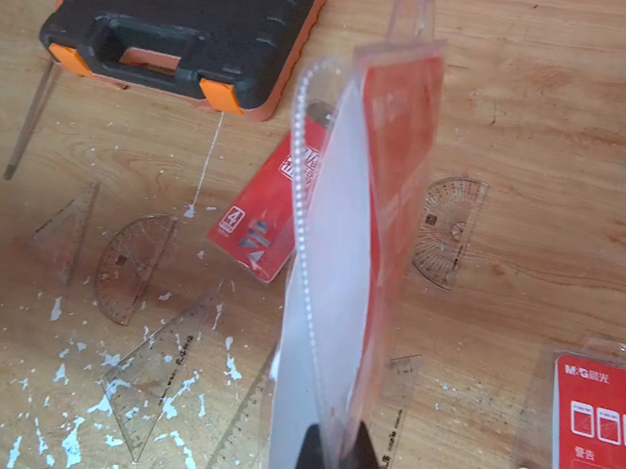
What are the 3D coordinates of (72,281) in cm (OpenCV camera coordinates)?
(-21.9, 3.9, 38.2)

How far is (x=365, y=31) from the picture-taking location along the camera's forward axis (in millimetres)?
433

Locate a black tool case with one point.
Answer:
[187,12]

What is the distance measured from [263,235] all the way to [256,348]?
0.304 feet

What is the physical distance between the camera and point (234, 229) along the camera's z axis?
372mm

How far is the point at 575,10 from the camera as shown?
0.39m

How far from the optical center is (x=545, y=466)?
0.26 metres

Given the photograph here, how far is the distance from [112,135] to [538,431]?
1.526ft

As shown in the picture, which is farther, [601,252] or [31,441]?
[31,441]

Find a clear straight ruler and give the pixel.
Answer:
[222, 466]

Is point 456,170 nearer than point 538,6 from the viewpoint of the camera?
Yes

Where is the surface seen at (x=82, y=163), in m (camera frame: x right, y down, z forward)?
(-0.240, -0.071, 0.431)

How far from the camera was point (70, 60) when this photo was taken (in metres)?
0.44

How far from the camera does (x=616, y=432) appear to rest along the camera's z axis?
257mm

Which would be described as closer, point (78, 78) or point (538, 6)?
point (538, 6)

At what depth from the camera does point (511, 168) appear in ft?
1.13

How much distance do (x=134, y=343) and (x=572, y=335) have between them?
349 millimetres

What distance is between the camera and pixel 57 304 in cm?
37.6

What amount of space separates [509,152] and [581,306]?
0.448ft
